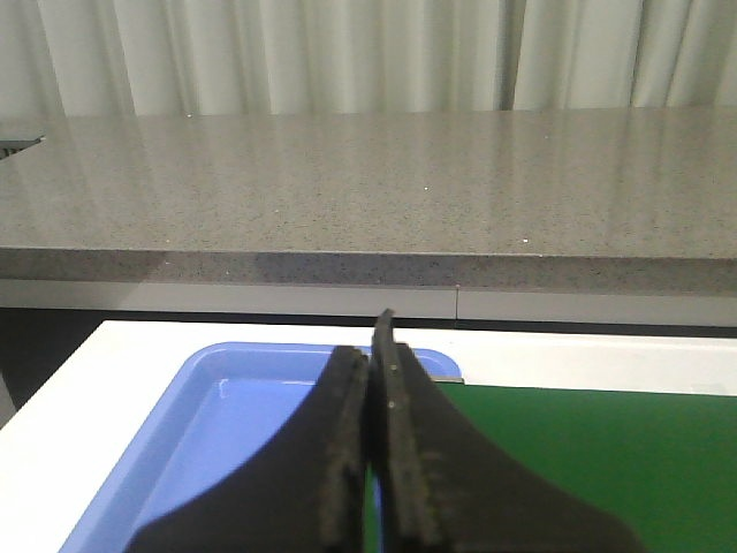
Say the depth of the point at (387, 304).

around 628 mm

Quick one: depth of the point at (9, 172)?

around 889 mm

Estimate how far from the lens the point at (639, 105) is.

around 1064 mm

